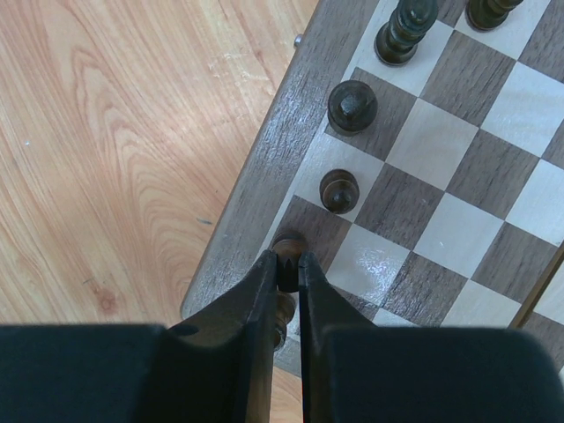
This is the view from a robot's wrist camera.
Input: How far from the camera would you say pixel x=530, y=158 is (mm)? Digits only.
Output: 157
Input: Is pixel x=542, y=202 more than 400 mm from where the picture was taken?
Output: No
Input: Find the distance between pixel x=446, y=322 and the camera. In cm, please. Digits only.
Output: 17.4
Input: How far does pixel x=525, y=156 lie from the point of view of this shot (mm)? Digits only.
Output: 157
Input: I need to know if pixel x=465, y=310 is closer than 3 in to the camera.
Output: No
